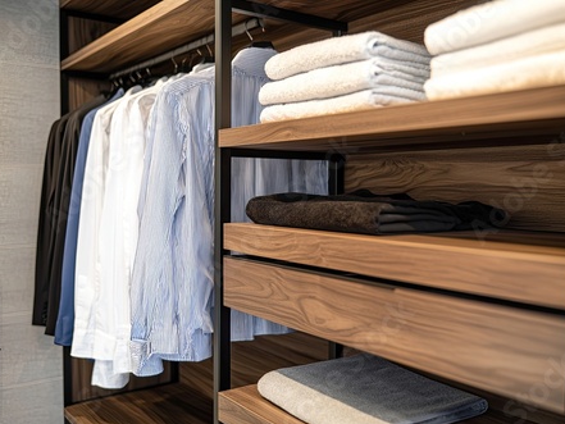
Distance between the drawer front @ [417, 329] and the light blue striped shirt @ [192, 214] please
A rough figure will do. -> ~3 feet.
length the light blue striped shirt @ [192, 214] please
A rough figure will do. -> ~3 feet.
